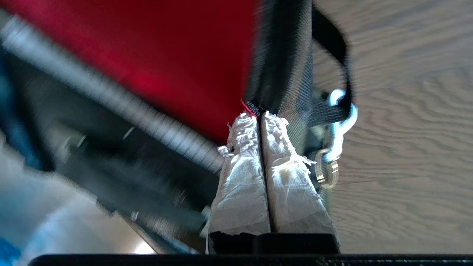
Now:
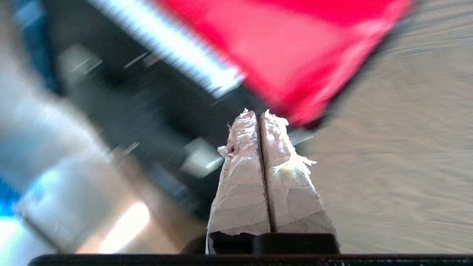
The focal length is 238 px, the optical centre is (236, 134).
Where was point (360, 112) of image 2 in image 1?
[375, 137]
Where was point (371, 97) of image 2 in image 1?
[384, 121]
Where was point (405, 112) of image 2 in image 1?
[426, 131]
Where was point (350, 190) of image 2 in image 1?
[379, 216]
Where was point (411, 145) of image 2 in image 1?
[439, 164]
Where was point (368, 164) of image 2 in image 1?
[394, 188]
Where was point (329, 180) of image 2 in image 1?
[353, 208]
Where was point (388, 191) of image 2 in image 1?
[422, 212]
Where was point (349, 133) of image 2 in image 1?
[366, 160]
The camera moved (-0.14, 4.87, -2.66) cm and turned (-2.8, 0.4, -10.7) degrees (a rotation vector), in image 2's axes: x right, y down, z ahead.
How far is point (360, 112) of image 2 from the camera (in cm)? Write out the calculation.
Match in image 1: (375, 137)
Lens distortion: small
With the camera's turn undone = (375, 137) rotated by (2.8, -0.4, 10.7) degrees = (371, 151)
Disparity in y = 151 − 112 = 39 px
Pixels from centre = 151 − 134 = 17 px
Depth = (focal length × move down − pixels from centre × move ahead) ÷ disparity = (238 × 4.87 − 17 × (-2.66)) ÷ 39 = (1159.06 − (-45.22)) ÷ 39 = 1204.28 ÷ 39 = 30.9 cm
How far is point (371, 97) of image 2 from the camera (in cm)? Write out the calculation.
Match in image 1: (384, 121)
Lens distortion: small
With the camera's turn undone = (384, 121) rotated by (2.8, -0.4, 10.7) degrees = (383, 137)
Disparity in y = 137 − 97 = 40 px
Pixels from centre = 137 − 134 = 3 px
Depth = (focal length × move down − pixels from centre × move ahead) ÷ disparity = (238 × 4.87 − 3 × (-2.66)) ÷ 40 = (1159.06 − (-7.98)) ÷ 40 = 1167.04 ÷ 40 = 29.2 cm
